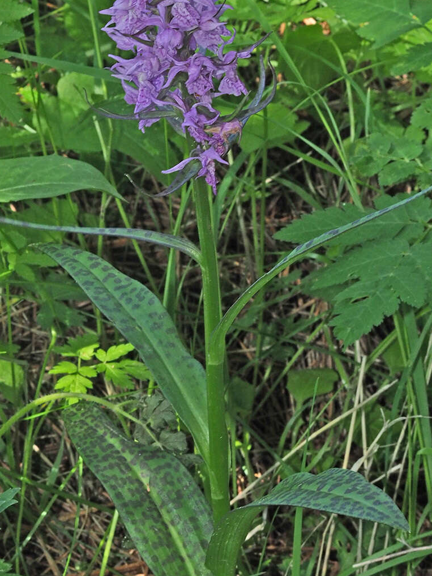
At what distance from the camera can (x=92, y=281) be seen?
81.3 inches

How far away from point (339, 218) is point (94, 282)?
61 centimetres

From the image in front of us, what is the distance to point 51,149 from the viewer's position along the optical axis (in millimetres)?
2967

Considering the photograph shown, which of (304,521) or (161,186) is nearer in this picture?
(304,521)

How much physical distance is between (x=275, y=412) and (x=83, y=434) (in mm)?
754

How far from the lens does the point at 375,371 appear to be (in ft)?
8.73

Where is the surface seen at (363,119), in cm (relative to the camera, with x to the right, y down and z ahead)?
(47, -53, 302)

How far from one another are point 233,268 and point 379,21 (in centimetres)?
84

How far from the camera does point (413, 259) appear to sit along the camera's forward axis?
2096mm

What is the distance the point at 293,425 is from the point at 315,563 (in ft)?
1.42

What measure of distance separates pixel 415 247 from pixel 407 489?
0.65 metres

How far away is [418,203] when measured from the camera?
2.22m

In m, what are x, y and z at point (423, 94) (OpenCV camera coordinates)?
(0.68, -0.63, 3.14)

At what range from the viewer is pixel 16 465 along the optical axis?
252cm

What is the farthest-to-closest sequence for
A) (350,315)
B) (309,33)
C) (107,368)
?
(309,33)
(107,368)
(350,315)

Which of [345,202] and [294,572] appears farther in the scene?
[345,202]

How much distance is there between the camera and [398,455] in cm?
255

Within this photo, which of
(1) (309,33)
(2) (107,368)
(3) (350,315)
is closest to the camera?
(3) (350,315)

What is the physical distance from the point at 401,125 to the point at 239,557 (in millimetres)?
1645

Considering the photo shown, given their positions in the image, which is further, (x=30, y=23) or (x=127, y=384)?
(x=30, y=23)

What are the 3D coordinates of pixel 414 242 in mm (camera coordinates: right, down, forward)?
(475, -108, 2247)

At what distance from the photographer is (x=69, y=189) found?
7.30ft

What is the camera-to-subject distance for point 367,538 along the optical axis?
2.38m
